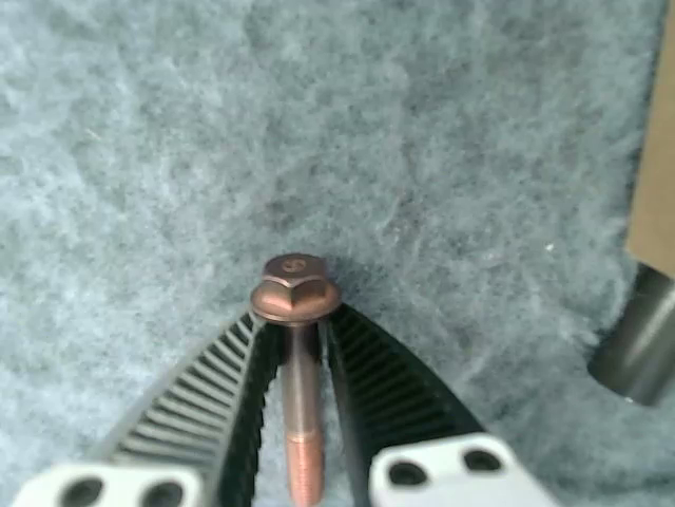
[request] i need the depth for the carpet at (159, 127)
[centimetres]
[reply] About 10.7 cm.
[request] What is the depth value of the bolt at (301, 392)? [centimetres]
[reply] About 11.6 cm.
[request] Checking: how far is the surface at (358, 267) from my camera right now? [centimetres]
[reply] About 11.8 cm.
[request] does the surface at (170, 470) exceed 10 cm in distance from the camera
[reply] No.
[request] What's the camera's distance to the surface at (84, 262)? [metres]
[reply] About 0.116 m.
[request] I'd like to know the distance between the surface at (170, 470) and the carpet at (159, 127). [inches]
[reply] About 2.8 in.
